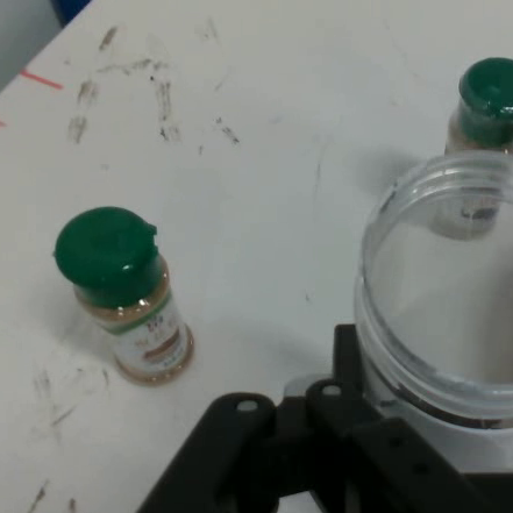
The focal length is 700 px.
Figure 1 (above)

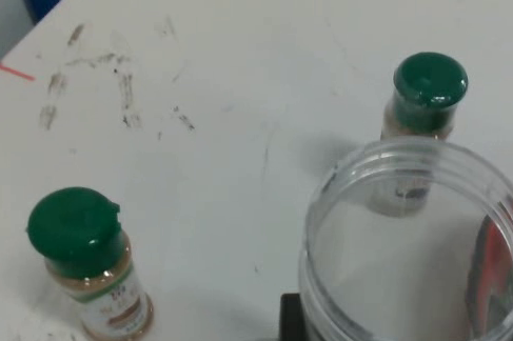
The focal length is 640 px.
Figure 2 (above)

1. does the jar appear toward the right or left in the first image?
left
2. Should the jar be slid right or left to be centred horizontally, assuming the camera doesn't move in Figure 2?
right
